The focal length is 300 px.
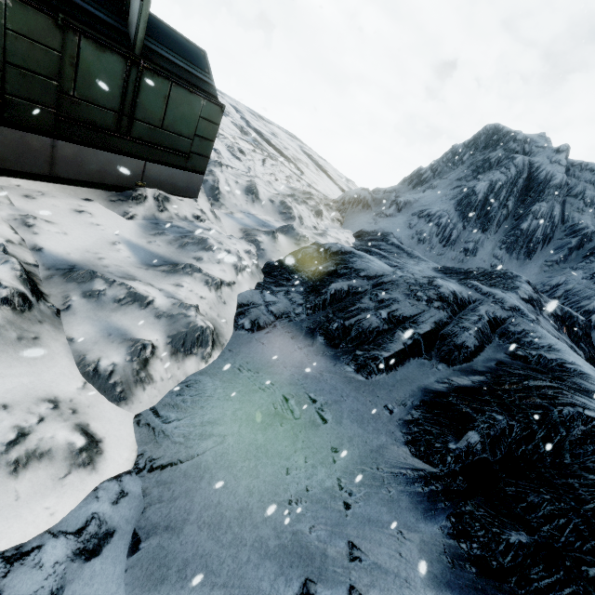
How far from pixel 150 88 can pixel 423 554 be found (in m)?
8.84

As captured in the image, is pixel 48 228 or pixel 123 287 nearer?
pixel 123 287

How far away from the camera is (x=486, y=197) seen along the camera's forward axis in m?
18.5

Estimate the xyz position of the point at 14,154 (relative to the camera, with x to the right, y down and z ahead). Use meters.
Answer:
(-4.89, -2.46, 5.14)

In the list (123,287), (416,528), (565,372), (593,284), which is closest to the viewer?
(416,528)

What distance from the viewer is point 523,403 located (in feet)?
15.3

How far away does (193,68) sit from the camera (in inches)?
285

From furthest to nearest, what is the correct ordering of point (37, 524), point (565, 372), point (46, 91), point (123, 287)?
1. point (565, 372)
2. point (46, 91)
3. point (123, 287)
4. point (37, 524)

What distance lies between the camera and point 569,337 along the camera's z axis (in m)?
10.7

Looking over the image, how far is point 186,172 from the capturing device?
7.97 m

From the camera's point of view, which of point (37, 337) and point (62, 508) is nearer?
point (62, 508)

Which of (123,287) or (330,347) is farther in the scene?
(330,347)

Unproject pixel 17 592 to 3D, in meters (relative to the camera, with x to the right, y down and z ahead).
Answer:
(-2.12, 2.24, 2.25)

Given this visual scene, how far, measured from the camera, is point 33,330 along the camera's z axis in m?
3.54

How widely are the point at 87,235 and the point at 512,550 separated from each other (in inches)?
300

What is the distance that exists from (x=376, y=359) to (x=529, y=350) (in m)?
3.77

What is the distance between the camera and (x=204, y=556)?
2805mm

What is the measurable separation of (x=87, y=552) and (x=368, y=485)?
9.70 ft

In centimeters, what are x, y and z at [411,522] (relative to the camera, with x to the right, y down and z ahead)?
(132, 260, 344)

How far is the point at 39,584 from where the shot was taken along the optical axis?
2.34 metres

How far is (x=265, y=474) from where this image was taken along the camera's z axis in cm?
355

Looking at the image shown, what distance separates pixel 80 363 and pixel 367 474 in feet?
12.8

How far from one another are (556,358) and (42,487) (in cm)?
872
